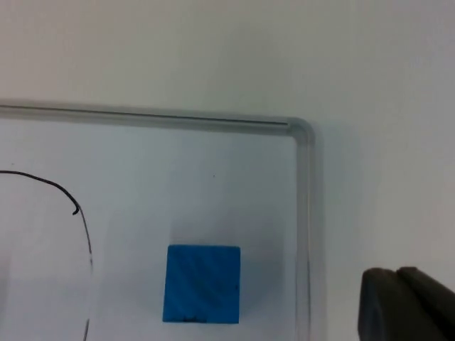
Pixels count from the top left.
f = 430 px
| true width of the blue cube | 4.7 cm |
